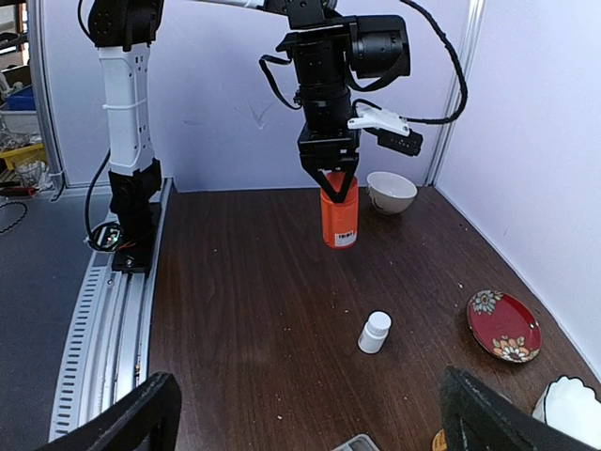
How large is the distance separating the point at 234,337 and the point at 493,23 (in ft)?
2.90

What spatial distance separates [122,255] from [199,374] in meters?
0.26

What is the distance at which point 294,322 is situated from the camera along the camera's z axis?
0.44 meters

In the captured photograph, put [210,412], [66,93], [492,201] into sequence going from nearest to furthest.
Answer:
1. [210,412]
2. [66,93]
3. [492,201]

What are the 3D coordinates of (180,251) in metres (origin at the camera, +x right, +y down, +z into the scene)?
(-0.217, 0.049, 0.528)

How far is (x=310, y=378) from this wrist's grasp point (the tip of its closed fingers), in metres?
0.31

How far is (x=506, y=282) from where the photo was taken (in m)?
0.56

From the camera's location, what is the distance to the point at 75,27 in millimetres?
453

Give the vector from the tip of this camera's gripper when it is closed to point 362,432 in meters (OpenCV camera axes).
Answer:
(0.066, 0.191, 0.222)

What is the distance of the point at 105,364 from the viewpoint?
32.9 cm

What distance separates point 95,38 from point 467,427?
49.9 centimetres

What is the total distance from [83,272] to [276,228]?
1.211 feet

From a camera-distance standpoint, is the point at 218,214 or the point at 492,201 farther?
the point at 492,201

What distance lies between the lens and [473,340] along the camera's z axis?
43.6cm

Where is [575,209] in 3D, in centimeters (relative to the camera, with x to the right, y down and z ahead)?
(52.5, -2.5, 46.4)

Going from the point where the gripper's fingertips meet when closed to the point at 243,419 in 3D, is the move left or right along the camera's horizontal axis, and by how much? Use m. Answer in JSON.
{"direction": "left", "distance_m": 0.072}

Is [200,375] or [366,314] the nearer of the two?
[200,375]

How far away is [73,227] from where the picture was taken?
525mm

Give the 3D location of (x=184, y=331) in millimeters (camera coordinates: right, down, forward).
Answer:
(-165, 148, 399)

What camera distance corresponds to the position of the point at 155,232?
548 mm

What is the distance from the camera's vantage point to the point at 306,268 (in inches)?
21.07

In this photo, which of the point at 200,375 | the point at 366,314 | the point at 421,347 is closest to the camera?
the point at 200,375

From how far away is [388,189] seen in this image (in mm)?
726

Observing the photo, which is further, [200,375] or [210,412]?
[200,375]

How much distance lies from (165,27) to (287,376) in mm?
666

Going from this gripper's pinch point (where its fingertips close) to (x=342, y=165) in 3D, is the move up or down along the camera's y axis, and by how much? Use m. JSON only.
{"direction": "up", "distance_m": 0.120}

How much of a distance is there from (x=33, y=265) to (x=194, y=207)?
35.5cm
